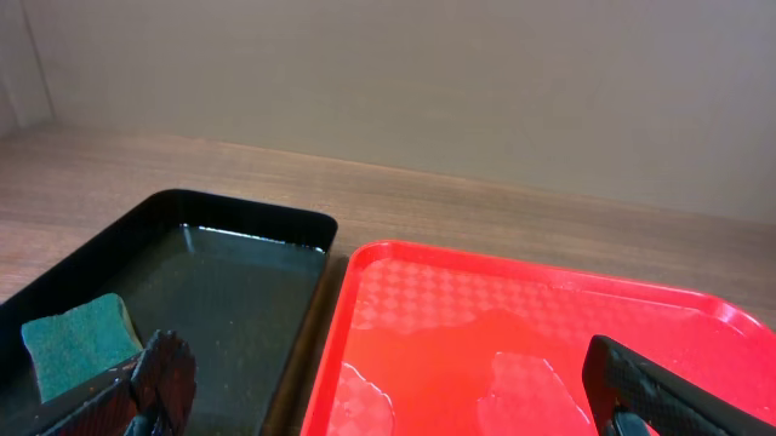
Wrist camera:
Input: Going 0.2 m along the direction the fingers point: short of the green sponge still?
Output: No
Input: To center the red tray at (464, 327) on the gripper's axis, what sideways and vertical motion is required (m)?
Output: right 0.066 / down 0.162
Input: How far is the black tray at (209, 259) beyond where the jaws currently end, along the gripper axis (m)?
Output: 0.241
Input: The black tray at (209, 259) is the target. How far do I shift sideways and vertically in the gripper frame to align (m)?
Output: left 0.168 / down 0.124
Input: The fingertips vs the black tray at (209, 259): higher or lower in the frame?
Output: Lower
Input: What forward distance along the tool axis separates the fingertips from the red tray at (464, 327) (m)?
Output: 0.194
